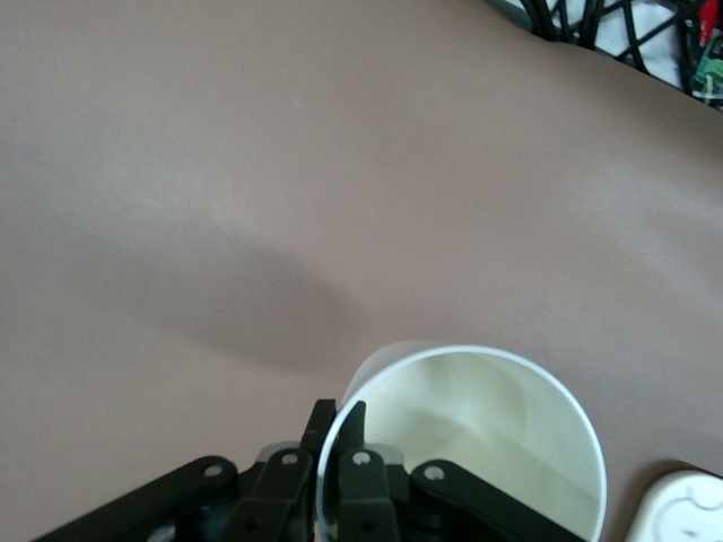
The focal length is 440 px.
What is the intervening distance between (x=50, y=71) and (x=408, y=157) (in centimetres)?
23.3

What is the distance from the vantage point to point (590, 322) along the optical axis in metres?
0.29

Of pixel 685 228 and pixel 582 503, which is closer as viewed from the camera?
pixel 582 503

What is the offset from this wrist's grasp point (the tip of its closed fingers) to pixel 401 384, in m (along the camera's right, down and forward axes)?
(0.027, -0.014, 0.031)

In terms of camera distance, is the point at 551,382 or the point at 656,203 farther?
the point at 656,203

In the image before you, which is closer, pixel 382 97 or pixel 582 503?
pixel 582 503

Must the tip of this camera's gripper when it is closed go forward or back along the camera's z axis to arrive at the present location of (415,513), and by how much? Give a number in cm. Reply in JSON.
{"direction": "back", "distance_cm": 5.7}

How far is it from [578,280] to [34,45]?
381mm

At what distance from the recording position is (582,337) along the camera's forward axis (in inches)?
11.53

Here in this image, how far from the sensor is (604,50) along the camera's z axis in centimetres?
29.3

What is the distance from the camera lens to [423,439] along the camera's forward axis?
0.631ft

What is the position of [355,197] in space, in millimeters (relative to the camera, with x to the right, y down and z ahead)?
(-6, -51, 284)

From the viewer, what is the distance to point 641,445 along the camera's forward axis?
0.30m

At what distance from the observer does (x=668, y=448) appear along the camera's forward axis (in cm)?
29.7

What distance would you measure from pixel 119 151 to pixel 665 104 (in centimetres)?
36.0

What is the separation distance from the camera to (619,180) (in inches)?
11.45

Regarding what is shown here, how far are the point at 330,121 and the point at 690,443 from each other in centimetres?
32.6

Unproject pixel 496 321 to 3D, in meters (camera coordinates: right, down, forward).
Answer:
(0.087, 0.030, 0.290)

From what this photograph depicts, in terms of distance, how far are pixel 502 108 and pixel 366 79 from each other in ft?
0.30

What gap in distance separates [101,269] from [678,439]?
40.1cm

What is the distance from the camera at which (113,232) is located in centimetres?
27.8

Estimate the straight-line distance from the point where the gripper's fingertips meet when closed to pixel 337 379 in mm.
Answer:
123

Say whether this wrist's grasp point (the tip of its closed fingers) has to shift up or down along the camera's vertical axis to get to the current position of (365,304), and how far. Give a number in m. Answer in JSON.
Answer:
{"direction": "up", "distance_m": 0.044}

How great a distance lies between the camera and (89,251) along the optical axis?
278mm

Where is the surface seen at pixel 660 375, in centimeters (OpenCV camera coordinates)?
(20.1, 6.8, 29.6)
